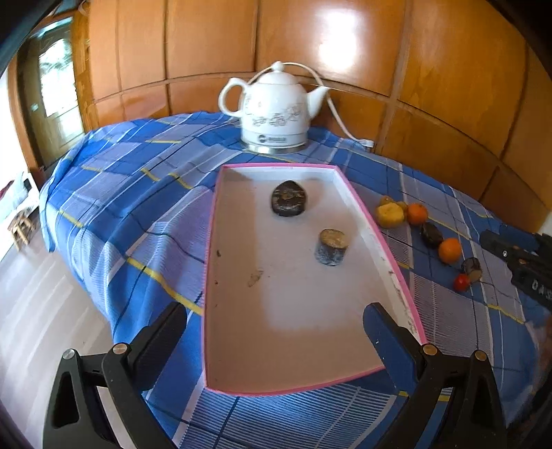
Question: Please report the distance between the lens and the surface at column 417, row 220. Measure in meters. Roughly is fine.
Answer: It's 0.28 m away.

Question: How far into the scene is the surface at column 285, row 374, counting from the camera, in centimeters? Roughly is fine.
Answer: 15 cm or so.

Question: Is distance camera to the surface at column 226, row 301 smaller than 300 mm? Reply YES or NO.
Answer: YES

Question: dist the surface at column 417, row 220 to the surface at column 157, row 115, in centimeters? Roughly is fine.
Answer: About 97 cm, straight-line.

